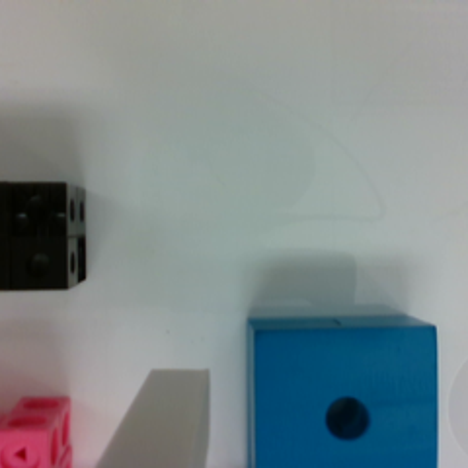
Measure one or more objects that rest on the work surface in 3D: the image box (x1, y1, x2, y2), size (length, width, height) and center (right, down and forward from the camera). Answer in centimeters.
pink plastic block: [12, 396, 70, 456]; [2.6, 1.4, 1.8]; [-7.1, 7.2, 23.8] cm

